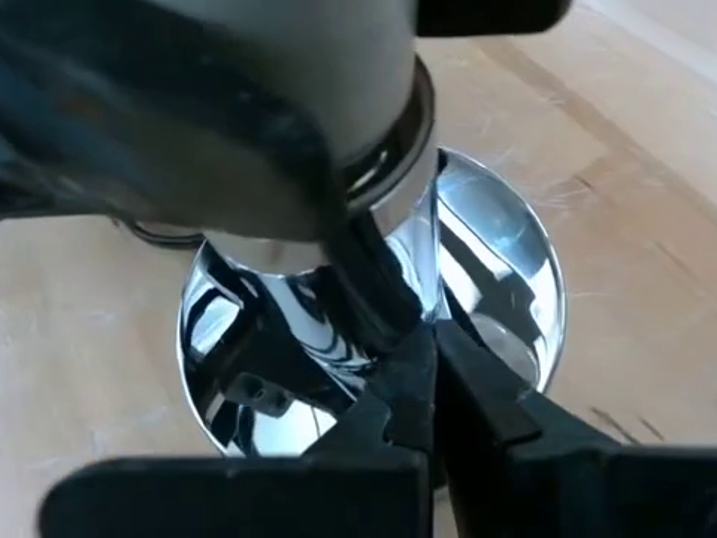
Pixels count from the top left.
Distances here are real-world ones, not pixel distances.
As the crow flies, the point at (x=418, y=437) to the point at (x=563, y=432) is 1.8cm.
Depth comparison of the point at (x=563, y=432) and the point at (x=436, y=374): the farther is the point at (x=436, y=374).
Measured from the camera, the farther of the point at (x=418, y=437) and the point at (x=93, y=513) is the point at (x=418, y=437).
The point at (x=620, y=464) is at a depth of 3.7cm.
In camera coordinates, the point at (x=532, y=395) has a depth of 7.0cm.
